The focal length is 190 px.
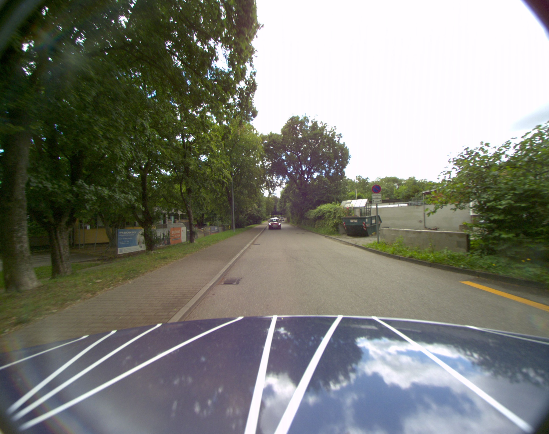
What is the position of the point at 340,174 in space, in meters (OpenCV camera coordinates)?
(11.29, -7.65, 33.30)

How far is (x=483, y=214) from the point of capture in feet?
16.9

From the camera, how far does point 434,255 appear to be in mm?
6527

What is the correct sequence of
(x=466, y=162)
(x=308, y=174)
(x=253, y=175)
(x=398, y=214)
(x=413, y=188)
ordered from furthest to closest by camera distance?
(x=308, y=174)
(x=413, y=188)
(x=253, y=175)
(x=398, y=214)
(x=466, y=162)

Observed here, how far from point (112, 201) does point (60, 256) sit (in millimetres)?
2036

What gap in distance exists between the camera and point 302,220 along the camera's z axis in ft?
113

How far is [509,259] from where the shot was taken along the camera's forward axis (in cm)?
460

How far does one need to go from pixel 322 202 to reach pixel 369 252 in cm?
2270

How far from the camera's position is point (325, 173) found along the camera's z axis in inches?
1404

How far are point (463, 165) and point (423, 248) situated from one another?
3.12 metres

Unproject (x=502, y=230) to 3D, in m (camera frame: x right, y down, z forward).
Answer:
(5.69, 0.28, 4.83)

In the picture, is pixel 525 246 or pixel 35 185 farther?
pixel 525 246

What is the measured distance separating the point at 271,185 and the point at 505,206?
27115 millimetres

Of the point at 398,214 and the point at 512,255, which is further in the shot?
the point at 398,214

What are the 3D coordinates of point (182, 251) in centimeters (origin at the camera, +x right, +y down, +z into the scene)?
(-433, 149, 896)

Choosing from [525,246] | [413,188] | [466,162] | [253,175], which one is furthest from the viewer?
[413,188]

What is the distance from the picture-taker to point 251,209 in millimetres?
43161

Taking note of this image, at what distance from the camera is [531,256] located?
4339 millimetres

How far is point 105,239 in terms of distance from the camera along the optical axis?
17509 mm

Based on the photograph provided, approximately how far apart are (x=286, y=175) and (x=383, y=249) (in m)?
32.2

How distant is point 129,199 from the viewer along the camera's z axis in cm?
648

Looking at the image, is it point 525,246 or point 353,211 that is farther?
point 353,211

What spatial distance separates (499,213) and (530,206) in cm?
58
